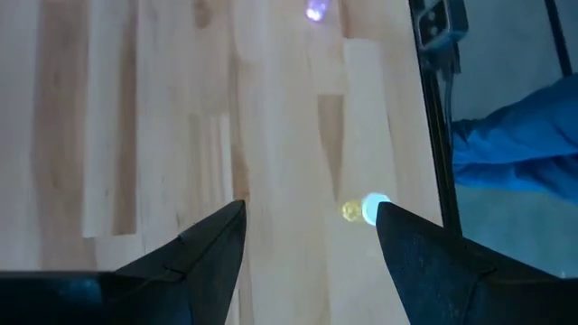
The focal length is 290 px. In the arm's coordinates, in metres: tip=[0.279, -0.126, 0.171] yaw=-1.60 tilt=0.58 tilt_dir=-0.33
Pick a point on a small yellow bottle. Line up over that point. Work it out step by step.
Small yellow bottle: at (364, 210)
Spot straight below the gripper: (266, 221)
Gap right in the image ≈ 0.077 m
Gap up in the image ≈ 0.008 m
Image right, in the arm's axes = (cos(yaw), sin(yaw)) = (cos(-1.60), sin(-1.60)) = (-0.029, -1.000)
Image up, in the arm's axes = (-sin(yaw), cos(yaw)) = (1.000, -0.029)
Move = gap right × image right + gap up × image up = 0.077 × (-0.029, -1.000) + 0.008 × (1.000, -0.029) = (0.006, -0.077) m
Goal = tip + move = (0.279, -0.126) + (0.006, -0.077) = (0.285, -0.203) m
Distance to move = √(0.006² + (-0.077)²) = 0.077 m
Lined up before moving (within 0.02 m)? 0.077 ≥ 0.02, so no
